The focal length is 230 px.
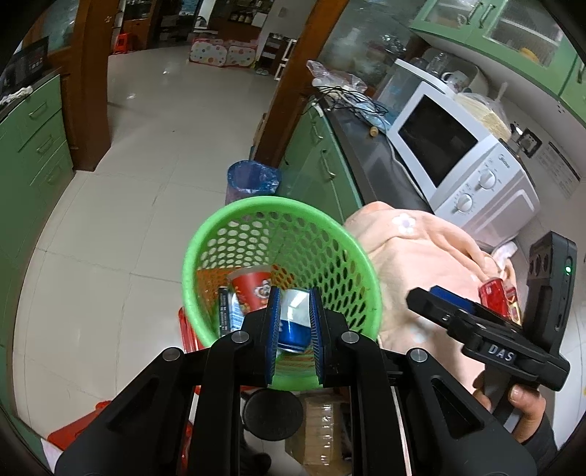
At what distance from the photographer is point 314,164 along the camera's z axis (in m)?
0.702

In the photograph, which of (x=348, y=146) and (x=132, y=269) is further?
(x=132, y=269)

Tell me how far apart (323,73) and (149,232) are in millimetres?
1047

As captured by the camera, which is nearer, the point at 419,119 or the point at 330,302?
the point at 330,302

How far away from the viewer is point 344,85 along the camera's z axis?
0.711m

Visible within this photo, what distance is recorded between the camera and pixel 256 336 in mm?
82

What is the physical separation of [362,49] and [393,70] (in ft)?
0.617

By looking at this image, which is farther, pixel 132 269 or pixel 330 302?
pixel 132 269

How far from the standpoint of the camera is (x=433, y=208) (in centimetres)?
44.8

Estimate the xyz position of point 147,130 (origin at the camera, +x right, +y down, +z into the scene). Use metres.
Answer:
(-1.141, -0.815, 1.322)

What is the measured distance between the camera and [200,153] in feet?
4.538

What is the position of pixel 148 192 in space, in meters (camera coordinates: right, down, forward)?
(-0.819, -0.248, 1.056)

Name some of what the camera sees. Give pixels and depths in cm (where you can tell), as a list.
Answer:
- red can (494, 300)
- white microwave (458, 157): 38.2 cm
- green perforated basket (256, 204): 31.9 cm
- peach cloth (421, 256): 33.7 cm
- blue-lined bin (252, 179): 114.7 cm
- red paper cup (252, 289): 37.7 cm

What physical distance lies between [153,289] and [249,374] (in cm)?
96.7

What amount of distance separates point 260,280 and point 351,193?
0.262 metres

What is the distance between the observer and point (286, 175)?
1007 mm

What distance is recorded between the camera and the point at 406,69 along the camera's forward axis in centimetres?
62.2

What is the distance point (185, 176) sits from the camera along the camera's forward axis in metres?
1.219
